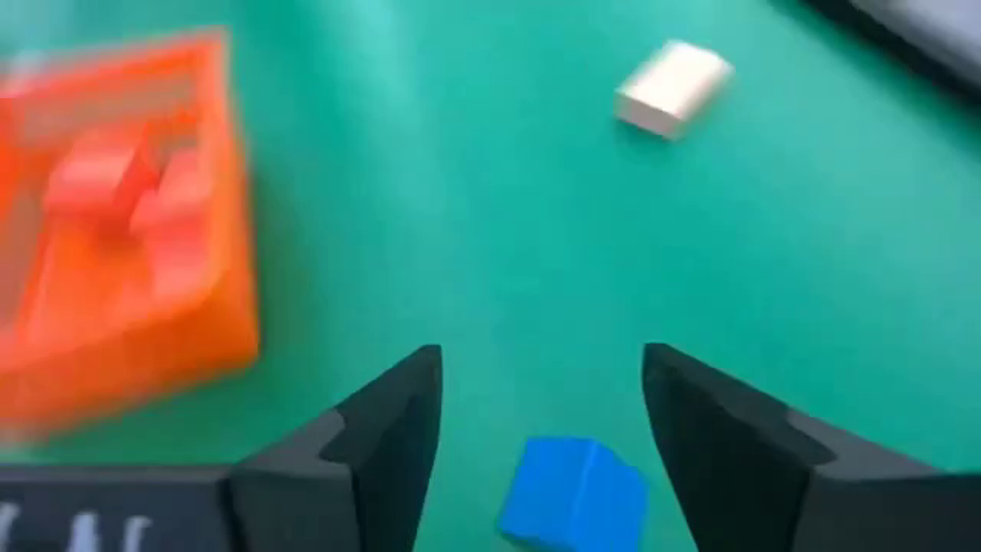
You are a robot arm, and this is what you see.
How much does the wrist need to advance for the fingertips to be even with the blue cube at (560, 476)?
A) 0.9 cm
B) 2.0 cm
B
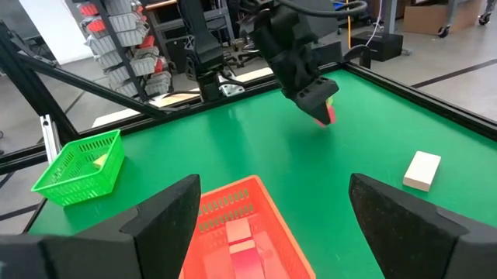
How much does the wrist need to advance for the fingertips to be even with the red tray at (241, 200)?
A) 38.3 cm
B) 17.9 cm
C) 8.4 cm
B
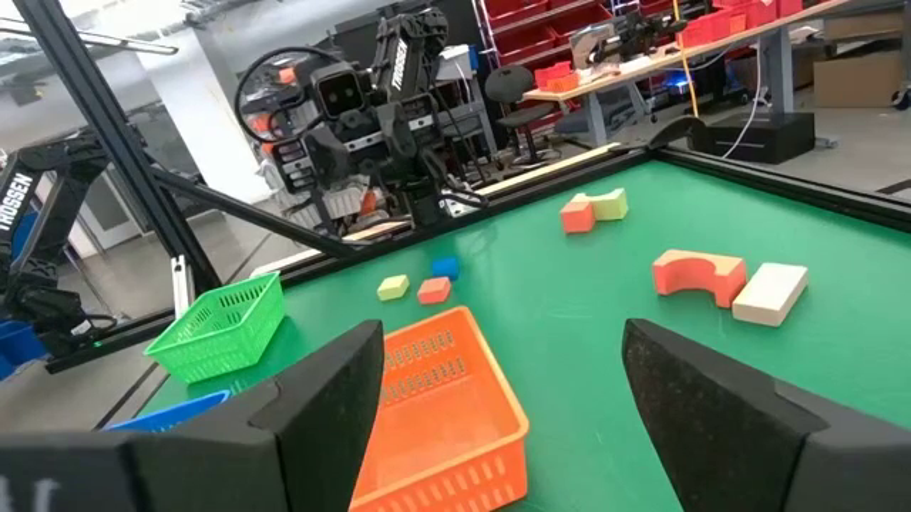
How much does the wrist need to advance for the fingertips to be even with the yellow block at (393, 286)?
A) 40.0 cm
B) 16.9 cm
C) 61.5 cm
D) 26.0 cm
A
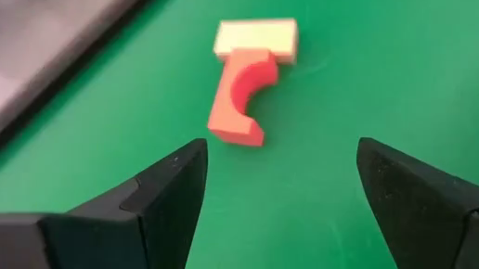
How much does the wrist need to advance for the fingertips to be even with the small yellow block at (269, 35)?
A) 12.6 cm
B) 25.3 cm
A
